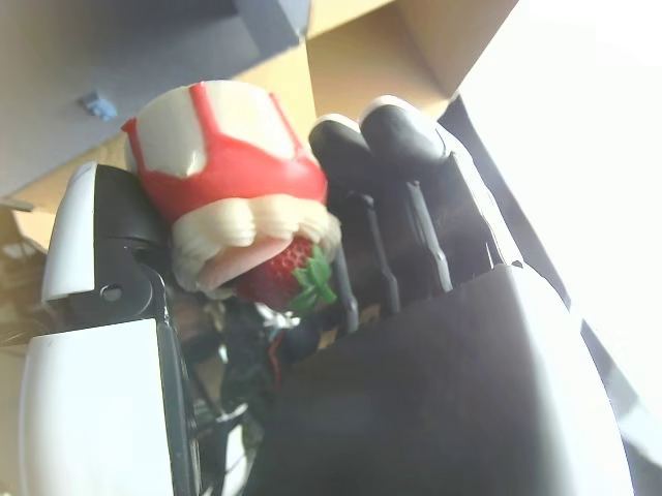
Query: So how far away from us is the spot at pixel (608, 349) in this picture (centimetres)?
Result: 47.9
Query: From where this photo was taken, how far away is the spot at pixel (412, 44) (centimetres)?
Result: 32.7
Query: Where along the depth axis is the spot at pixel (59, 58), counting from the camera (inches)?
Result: 10.7
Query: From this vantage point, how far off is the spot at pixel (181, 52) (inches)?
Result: 13.0
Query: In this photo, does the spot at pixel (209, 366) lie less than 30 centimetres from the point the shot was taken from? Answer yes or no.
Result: No.
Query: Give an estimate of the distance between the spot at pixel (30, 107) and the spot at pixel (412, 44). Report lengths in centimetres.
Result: 36.0
